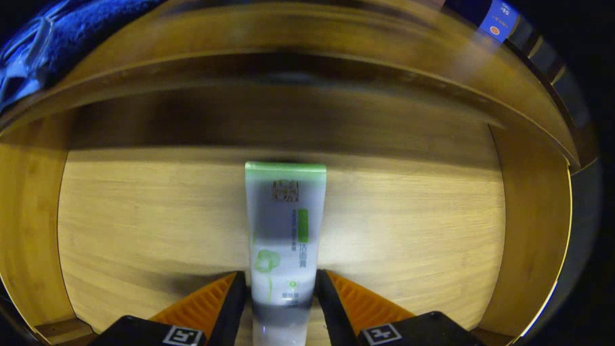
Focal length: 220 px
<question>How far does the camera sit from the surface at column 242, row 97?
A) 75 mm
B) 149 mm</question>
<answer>B</answer>
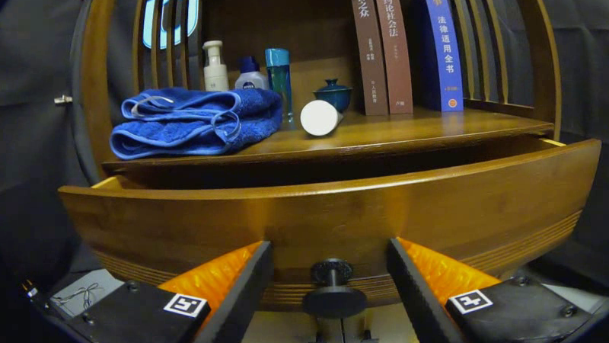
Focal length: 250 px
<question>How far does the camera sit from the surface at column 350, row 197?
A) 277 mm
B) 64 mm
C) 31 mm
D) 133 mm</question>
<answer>D</answer>
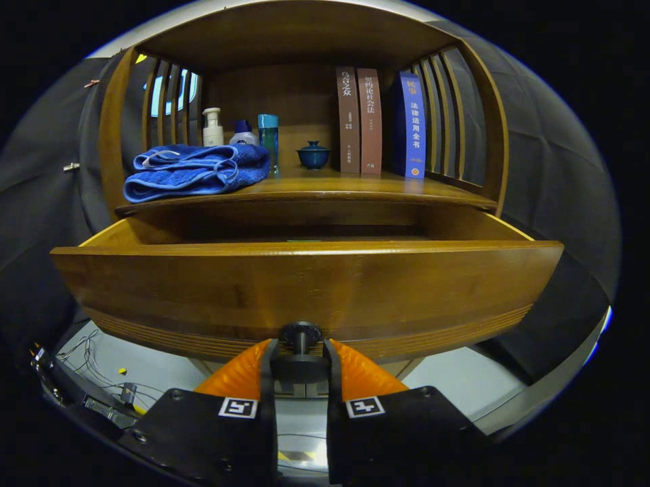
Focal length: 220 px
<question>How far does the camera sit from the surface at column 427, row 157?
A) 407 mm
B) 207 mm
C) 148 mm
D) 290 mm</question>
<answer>A</answer>
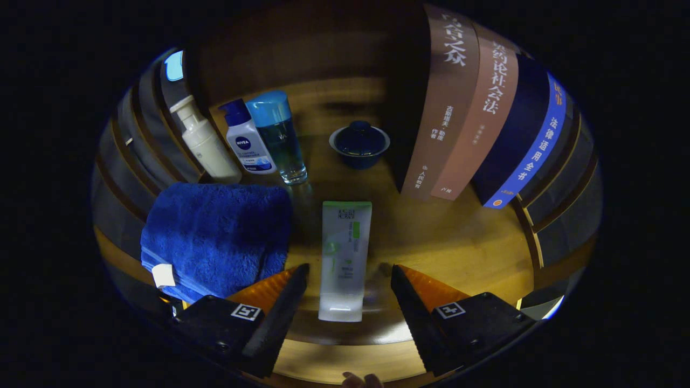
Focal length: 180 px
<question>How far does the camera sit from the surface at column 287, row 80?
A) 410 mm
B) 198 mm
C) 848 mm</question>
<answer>B</answer>
